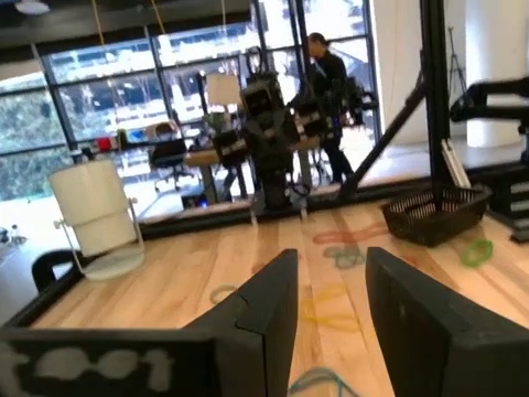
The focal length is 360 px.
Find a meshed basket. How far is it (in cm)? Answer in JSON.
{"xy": [423, 222], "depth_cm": 52.1}
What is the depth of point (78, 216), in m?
0.581
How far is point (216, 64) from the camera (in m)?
4.044
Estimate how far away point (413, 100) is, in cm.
73.2
